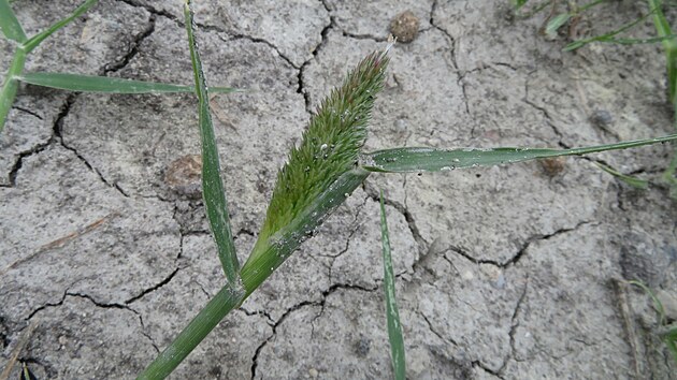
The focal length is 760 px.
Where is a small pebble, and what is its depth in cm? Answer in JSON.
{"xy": [185, 175], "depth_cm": 15.4}
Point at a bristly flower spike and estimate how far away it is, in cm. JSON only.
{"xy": [325, 146], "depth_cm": 11.0}
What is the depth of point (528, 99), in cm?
17.9
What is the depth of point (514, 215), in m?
0.169
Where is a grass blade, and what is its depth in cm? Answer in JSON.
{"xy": [107, 85], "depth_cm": 14.5}
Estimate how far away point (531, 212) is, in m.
0.170
